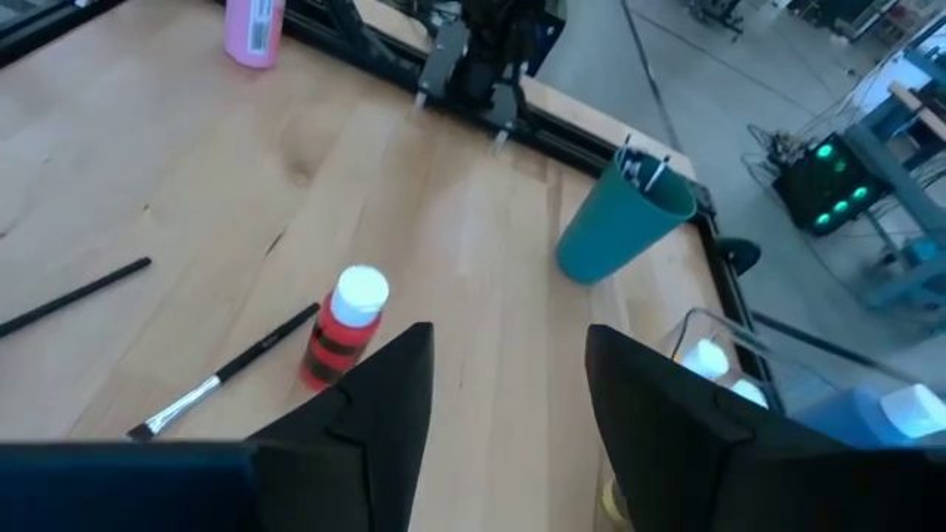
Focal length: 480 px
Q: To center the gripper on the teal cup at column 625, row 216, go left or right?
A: Right.
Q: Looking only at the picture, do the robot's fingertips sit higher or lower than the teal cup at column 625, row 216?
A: In the picture, the robot's fingertips appear lower than the teal cup at column 625, row 216.
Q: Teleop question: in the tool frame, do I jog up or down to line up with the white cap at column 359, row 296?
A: You'd move down.
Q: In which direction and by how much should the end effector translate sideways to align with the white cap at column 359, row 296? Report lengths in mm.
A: Roughly 69 mm to the left.
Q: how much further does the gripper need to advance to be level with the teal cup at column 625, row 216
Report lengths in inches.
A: 11.9 in in the pointing direction.
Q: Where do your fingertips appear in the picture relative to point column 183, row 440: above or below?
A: The fingertips appear above point column 183, row 440 in the picture.
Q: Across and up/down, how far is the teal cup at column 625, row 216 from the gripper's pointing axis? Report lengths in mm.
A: Move the gripper 122 mm to the right and 52 mm down.
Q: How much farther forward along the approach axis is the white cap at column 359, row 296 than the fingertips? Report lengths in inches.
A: Roughly 5.2 in.
